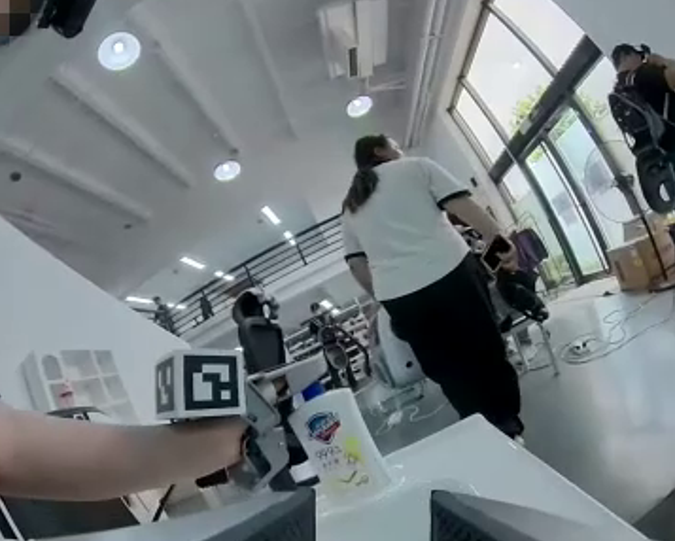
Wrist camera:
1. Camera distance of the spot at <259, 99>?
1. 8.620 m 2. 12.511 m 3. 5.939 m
3
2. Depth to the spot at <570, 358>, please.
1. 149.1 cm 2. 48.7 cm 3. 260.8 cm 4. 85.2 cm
1
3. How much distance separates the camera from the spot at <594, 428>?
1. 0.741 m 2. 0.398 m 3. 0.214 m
1
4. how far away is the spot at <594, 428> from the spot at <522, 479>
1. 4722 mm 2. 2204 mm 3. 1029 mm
3
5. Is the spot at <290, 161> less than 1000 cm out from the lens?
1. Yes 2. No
1
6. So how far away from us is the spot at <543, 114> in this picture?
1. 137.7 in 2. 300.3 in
1
